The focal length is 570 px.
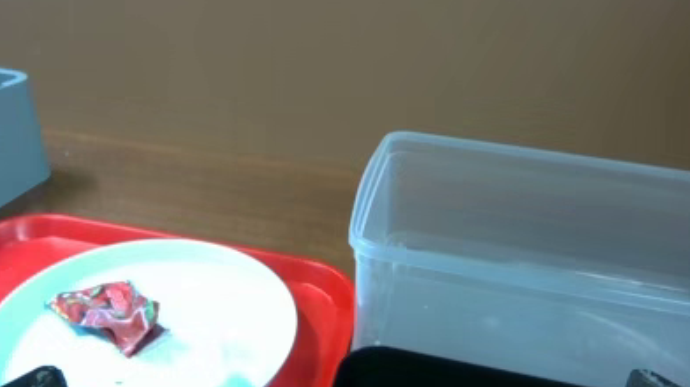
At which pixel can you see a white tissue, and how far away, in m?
(139, 373), 0.338 m

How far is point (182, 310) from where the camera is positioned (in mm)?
390

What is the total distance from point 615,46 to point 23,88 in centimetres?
54.9

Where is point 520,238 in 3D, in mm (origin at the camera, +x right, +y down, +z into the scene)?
(142, 36, 464)

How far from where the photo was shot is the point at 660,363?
0.30 m

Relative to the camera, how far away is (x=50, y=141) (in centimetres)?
64.1

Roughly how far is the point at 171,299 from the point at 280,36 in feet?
1.02

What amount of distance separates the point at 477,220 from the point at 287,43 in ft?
0.91

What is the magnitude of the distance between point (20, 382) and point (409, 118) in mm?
544

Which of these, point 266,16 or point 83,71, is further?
point 83,71

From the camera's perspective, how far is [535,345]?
307mm

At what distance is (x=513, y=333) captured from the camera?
0.30 metres

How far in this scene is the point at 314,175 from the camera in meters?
0.61

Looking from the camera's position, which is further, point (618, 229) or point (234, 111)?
point (234, 111)

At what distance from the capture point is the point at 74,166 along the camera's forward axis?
1.937 feet

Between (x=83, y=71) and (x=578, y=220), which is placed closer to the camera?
(x=578, y=220)

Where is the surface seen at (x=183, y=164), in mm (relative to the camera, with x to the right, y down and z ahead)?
(-172, -31, 610)

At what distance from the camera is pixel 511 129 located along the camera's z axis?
590mm
